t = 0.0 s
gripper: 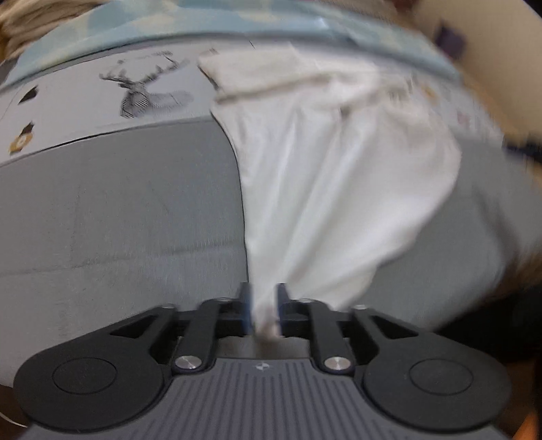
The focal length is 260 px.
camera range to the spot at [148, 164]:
297 millimetres.
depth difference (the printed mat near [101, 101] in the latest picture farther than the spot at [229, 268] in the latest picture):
85 millimetres.
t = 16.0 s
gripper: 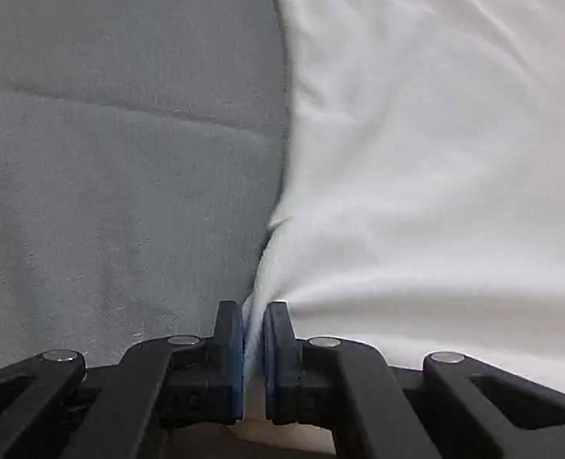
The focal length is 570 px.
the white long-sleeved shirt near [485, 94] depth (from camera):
316 millimetres.
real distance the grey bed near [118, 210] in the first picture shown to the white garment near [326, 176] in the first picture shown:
263 millimetres.
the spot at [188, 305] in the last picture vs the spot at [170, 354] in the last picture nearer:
The spot at [170, 354] in the last picture.
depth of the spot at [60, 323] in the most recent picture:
213 millimetres.
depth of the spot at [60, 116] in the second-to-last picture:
309 millimetres.
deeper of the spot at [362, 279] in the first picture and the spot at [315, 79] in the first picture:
The spot at [315, 79] in the first picture.
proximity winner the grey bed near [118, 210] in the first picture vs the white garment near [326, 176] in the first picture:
The grey bed.
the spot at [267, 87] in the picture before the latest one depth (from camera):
404 millimetres.
